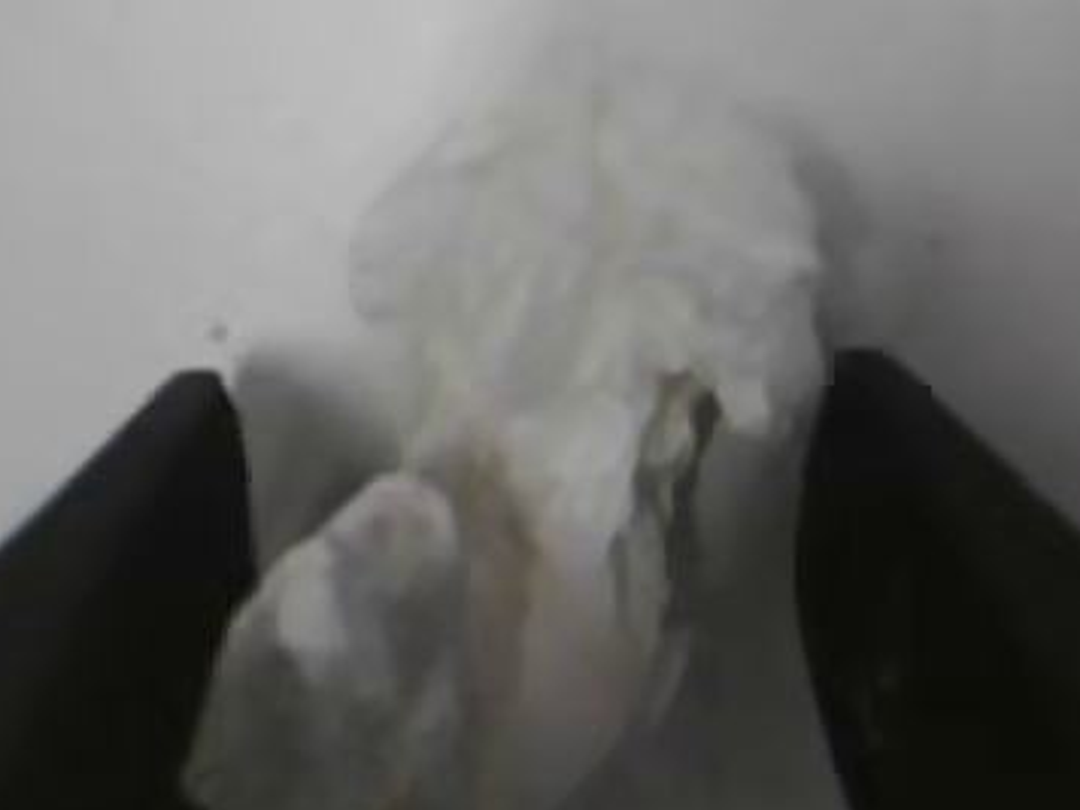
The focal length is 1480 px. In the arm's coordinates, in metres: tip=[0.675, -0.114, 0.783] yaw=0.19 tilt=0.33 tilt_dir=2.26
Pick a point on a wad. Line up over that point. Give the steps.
Wad: at (587, 274)
Where the gripper would land: (535, 497)
Offset right in the image ≈ 0.005 m
Offset up in the image ≈ 0.020 m
Image right, in the arm's axes = (cos(yaw), sin(yaw)) = (cos(0.19), sin(0.19)) = (0.982, 0.189)
Image up, in the arm's axes = (-sin(yaw), cos(yaw)) = (-0.189, 0.982)
Move = offset right × image right + offset up × image up = 0.005 × (0.982, 0.189) + 0.020 × (-0.189, 0.982) = (0.001, 0.021) m
Goal = tip + move = (0.675, -0.114) + (0.001, 0.021) = (0.676, -0.093) m
Length of the move = √(0.001² + 0.021²) = 0.021 m
Lined up already (within 0.02 m)? 0.021 ≥ 0.02, so no
